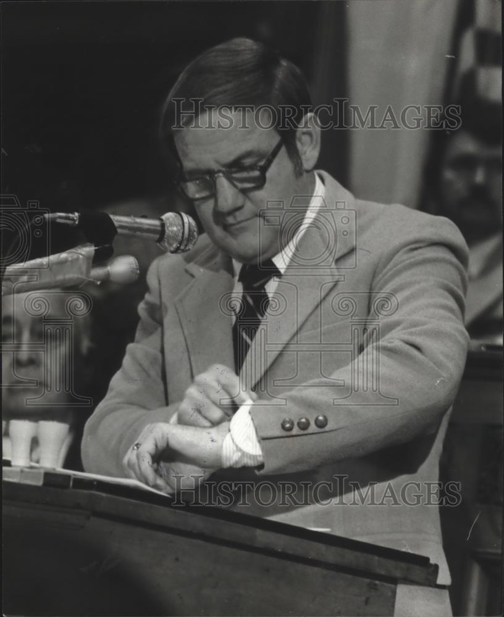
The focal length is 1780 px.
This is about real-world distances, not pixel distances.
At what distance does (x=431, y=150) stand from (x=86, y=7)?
0.98 m

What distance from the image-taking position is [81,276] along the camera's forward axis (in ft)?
14.1

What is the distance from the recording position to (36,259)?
14.1 feet

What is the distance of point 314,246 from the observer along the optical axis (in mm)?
4437

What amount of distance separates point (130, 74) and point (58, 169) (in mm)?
308

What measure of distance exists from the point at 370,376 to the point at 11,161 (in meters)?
1.20

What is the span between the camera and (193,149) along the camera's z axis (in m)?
4.45

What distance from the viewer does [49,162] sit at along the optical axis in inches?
183

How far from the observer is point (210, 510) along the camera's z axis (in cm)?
395

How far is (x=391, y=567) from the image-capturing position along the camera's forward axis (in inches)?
149

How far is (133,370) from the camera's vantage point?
4.52 m

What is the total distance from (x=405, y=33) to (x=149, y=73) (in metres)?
0.67

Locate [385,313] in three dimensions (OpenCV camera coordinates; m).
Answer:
(0.32, 0.01, 4.24)

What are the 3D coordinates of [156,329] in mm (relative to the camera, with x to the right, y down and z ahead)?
(-244, 53, 4535)

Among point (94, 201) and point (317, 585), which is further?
point (94, 201)

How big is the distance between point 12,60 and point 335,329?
1.16m

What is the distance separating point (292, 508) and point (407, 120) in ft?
3.35

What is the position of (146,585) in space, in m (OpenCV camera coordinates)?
(-0.23, 0.62, 3.94)

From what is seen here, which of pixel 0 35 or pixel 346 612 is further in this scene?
pixel 0 35

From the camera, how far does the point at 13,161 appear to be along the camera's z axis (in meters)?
4.68
